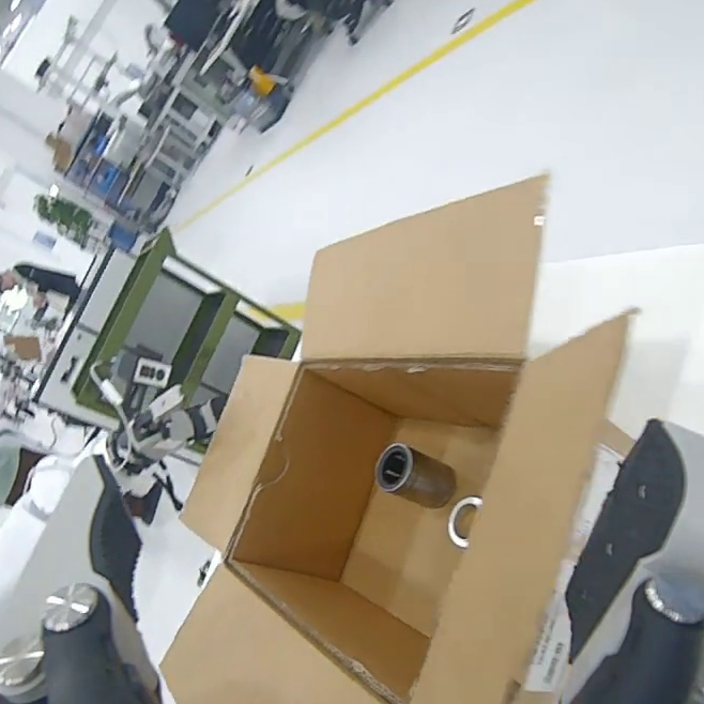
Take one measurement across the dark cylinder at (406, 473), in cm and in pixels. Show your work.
Actual size: about 8.7 cm
Endpoints: (378, 459), (453, 496)
Size in the image = sqrt((453 - 378)^2 + (496 - 459)^2) = 84 px
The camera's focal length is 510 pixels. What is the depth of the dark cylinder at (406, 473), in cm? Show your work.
Distance = focal length * actual size / size in the image = 510 * 8.7 / 84 = 52.8 cm
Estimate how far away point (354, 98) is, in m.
2.929
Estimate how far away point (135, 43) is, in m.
5.151
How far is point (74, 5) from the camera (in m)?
5.195
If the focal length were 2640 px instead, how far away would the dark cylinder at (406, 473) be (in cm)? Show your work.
Distance = focal length * actual size / size in the image = 2640 * 8.7 / 84 = 273.4 cm
